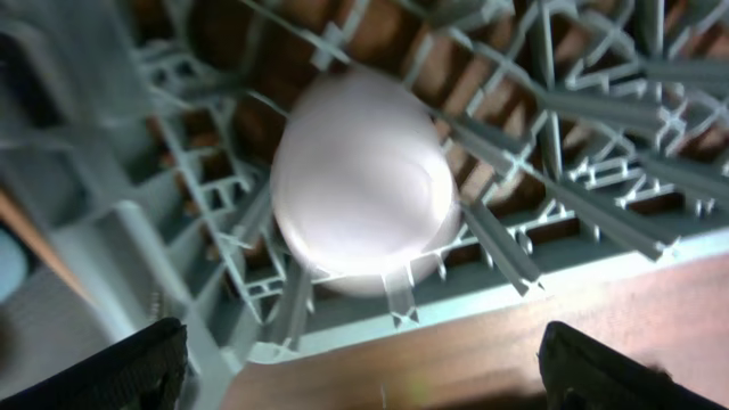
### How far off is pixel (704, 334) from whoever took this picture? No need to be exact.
28 cm.

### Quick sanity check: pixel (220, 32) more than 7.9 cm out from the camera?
Yep.

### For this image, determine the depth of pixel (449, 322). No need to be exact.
27 cm.

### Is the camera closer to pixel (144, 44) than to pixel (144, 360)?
Nope.

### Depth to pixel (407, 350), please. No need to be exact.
28 cm.

